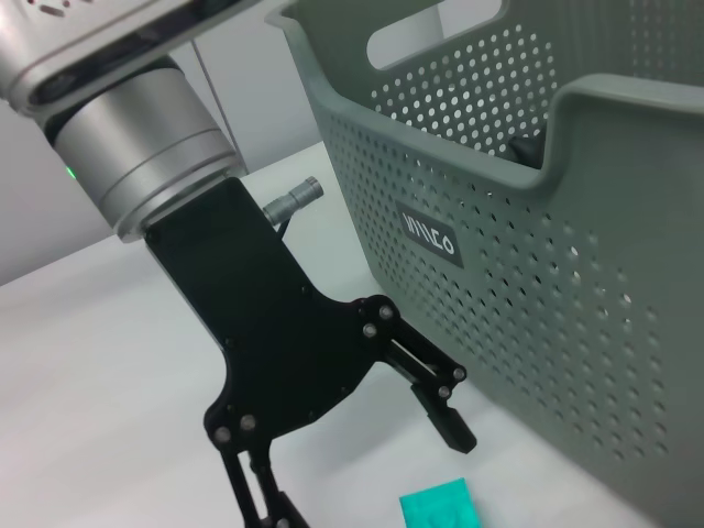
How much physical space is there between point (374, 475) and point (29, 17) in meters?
0.249

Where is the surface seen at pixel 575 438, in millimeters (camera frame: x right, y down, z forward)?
(93, 73, 286)

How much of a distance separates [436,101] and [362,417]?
0.235 m

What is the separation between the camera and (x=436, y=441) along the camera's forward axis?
0.342 metres

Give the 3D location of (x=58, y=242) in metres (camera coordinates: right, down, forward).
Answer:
(-0.317, -0.027, 0.711)

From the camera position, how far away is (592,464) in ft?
0.942

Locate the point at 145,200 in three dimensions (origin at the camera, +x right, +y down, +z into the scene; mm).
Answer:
(-72, -23, 226)

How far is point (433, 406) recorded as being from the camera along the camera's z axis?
11.04 inches

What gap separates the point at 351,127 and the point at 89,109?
0.480 ft

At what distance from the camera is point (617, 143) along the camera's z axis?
177mm

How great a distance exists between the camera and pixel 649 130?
0.165 metres

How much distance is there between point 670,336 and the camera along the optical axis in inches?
7.90

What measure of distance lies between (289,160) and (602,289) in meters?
0.545

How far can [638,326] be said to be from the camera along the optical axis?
0.211 metres

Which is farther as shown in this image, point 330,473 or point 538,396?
point 330,473

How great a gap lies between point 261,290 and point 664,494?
16.7 centimetres

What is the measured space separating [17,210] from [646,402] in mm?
643

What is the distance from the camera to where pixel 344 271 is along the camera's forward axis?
1.650 feet

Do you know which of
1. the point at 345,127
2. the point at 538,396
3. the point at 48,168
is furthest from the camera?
the point at 48,168

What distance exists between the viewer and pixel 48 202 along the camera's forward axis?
2.264ft

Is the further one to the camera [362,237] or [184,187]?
[362,237]

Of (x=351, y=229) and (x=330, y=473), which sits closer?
(x=330, y=473)

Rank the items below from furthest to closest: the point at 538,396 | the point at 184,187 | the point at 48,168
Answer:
the point at 48,168 → the point at 538,396 → the point at 184,187
